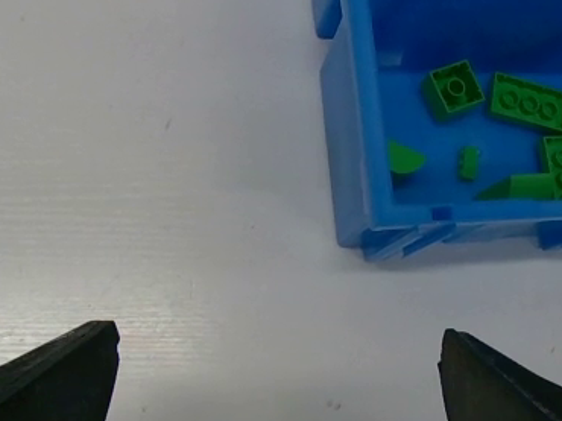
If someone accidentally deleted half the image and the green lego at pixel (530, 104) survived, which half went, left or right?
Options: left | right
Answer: left
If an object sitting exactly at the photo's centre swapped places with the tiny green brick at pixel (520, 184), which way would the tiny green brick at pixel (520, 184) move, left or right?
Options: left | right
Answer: left
